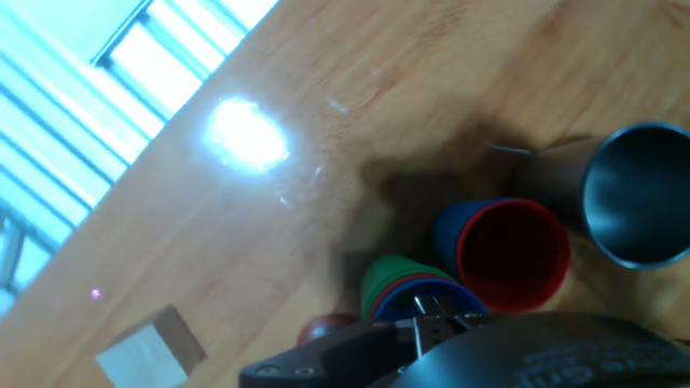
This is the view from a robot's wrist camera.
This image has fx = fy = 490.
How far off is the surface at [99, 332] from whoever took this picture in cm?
about 39.8 centimeters

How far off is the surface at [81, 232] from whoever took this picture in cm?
about 39.1 centimeters

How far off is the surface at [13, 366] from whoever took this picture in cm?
about 39.3 centimeters

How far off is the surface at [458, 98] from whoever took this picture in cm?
about 41.4 centimeters

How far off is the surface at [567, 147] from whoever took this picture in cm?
about 35.5 centimeters

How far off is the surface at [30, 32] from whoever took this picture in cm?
about 37.5 centimeters

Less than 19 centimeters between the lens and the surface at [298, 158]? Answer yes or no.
no

